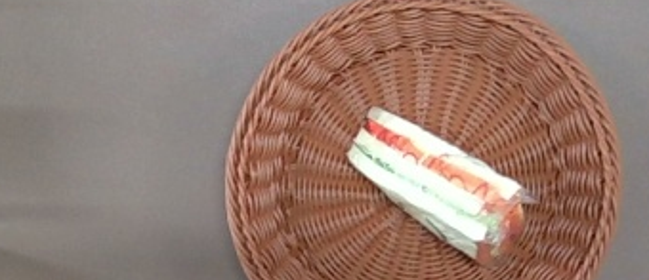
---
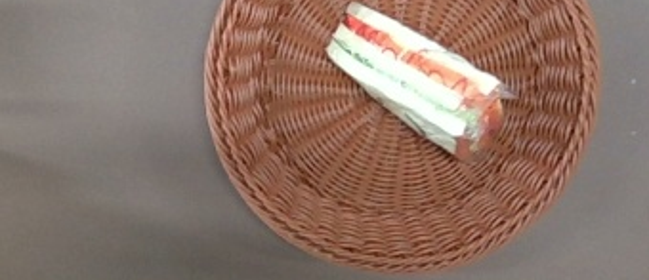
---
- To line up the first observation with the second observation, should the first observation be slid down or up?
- up
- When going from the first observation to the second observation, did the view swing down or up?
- down
